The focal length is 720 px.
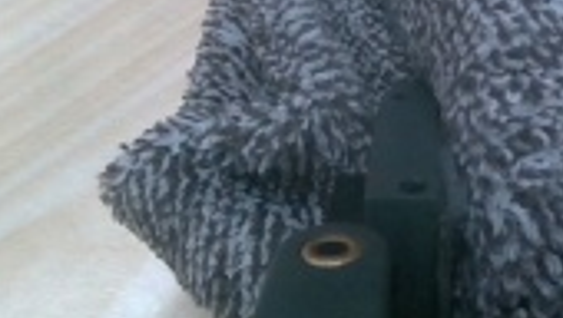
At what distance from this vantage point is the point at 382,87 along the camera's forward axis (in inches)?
3.92

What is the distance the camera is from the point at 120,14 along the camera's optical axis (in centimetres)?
18.3

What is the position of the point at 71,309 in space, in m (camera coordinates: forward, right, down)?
(0.159, -0.041, 0.030)

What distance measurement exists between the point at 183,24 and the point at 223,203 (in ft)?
0.307

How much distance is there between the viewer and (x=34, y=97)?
0.175m

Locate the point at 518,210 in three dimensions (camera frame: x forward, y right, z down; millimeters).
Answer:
(74, 25, 6)

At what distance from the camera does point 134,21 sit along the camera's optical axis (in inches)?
7.17

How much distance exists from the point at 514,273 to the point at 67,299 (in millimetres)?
110

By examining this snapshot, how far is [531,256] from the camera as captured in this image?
0.239 ft

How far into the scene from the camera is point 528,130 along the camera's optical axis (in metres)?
0.076

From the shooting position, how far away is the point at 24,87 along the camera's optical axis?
0.175m

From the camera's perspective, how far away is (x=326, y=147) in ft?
0.323

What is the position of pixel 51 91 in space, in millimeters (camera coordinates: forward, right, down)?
(175, -51, -16)

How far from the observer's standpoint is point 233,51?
0.356 ft
